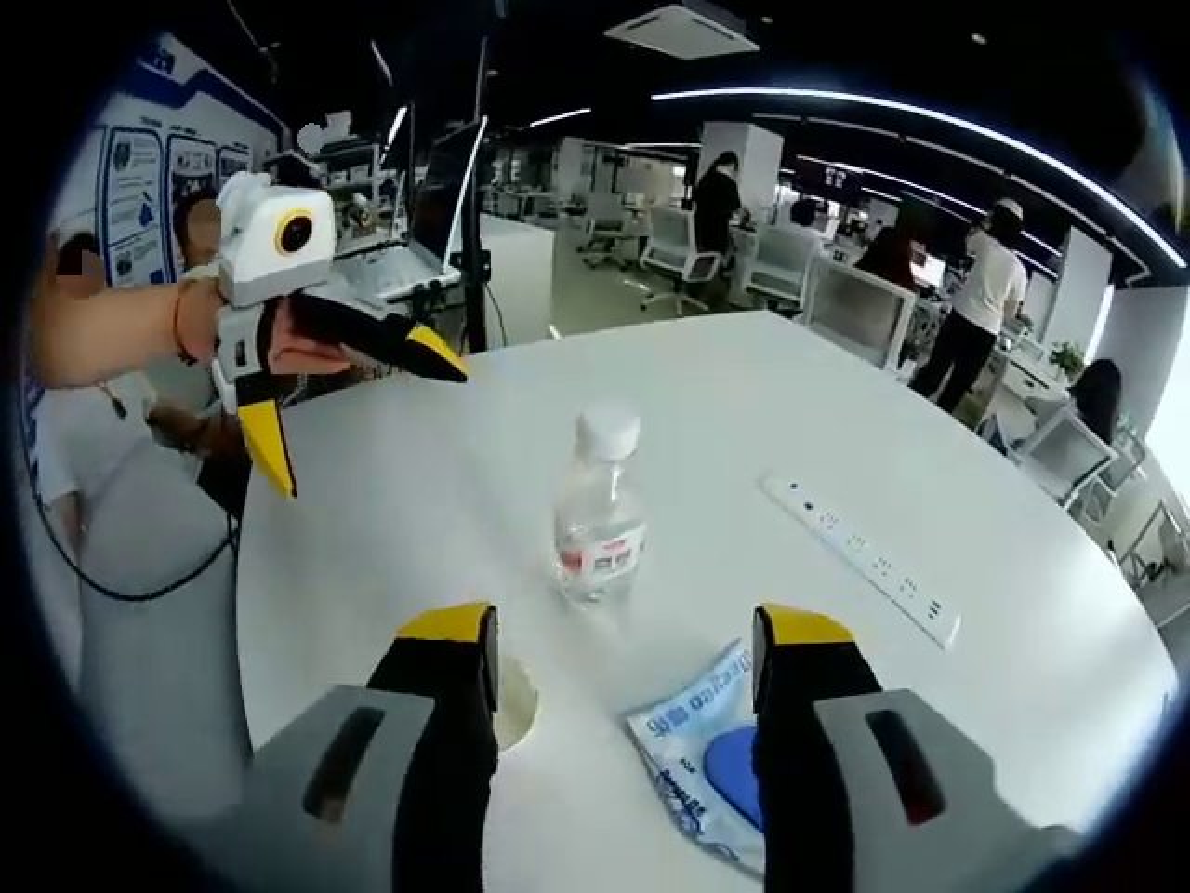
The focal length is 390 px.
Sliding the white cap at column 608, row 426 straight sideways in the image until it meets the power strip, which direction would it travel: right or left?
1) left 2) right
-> 2)
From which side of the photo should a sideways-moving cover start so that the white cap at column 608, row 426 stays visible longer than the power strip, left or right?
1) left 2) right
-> 2)
